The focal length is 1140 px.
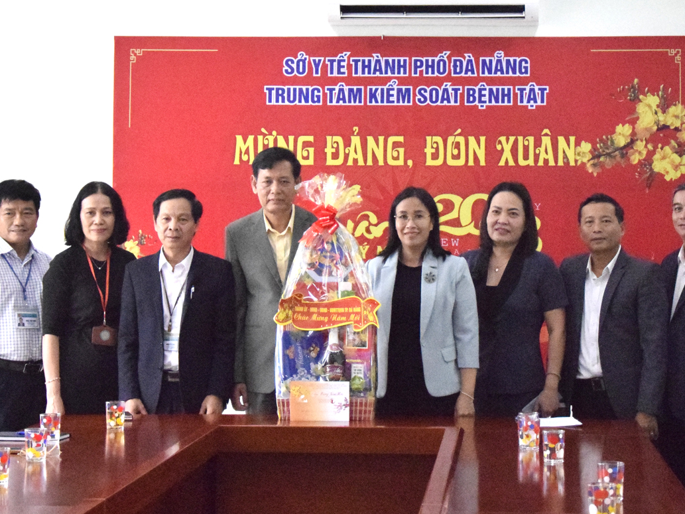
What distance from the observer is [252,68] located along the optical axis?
5.90 meters

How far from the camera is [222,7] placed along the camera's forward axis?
5.93 m

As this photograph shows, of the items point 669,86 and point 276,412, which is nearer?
point 276,412

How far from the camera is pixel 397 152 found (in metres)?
5.83

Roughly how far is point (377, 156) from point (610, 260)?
1765mm

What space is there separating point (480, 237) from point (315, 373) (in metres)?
1.07

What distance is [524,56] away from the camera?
5744mm

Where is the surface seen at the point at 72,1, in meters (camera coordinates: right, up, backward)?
(-1.42, 1.35, -6.04)

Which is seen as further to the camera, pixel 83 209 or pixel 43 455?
pixel 83 209

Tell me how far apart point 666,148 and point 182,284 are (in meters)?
2.77

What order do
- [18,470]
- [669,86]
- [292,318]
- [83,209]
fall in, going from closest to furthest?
[18,470] → [292,318] → [83,209] → [669,86]

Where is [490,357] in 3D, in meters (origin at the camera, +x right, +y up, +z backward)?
(0.56, -0.38, -4.27)

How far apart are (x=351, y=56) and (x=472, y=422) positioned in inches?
103

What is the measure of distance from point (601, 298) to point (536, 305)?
0.93 ft

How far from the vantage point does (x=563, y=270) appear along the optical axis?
449 centimetres

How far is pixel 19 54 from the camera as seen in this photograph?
6076 mm

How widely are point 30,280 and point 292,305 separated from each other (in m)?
1.40

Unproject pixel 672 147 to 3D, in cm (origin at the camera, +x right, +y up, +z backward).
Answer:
(166, 55, -565)

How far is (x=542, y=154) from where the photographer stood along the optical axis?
226 inches

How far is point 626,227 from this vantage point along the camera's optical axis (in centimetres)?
569

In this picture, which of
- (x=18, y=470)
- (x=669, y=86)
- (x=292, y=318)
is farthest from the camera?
(x=669, y=86)

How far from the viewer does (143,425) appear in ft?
12.4

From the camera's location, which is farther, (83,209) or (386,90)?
(386,90)
